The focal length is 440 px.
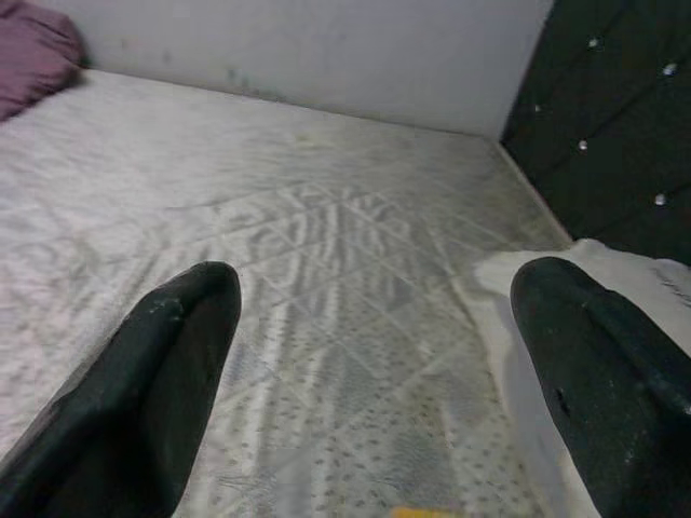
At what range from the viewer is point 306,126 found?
119.1 centimetres

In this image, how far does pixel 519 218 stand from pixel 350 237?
41.5 cm

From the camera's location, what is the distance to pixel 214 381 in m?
0.09

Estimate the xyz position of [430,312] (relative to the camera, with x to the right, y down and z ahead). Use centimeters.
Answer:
(12.4, 8.3, 67.6)

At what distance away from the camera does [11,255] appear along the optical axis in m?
0.62

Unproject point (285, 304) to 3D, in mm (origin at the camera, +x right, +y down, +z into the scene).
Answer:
(-92, 67, 632)

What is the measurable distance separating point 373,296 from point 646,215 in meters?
0.49

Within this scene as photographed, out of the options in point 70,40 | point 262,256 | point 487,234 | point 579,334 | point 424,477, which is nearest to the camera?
point 579,334

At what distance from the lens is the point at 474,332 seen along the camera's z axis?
659mm

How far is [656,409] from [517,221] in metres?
0.96

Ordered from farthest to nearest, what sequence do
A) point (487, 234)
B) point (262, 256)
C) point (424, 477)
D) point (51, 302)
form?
point (487, 234) > point (262, 256) > point (51, 302) > point (424, 477)

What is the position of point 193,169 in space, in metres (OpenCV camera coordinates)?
(-0.318, -0.181, 0.897)

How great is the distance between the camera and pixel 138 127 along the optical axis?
100.9 cm

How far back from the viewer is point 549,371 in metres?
0.09

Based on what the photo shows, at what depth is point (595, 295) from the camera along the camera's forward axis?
0.256 ft

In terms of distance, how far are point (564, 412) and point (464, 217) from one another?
0.88m

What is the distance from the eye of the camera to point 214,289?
0.09m

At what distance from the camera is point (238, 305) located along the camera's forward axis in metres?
0.11

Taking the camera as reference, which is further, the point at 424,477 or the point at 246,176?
the point at 246,176

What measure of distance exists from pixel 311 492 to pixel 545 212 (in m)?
0.83

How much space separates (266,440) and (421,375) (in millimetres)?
218

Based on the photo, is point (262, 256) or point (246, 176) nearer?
point (262, 256)

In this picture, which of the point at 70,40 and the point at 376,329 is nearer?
the point at 376,329
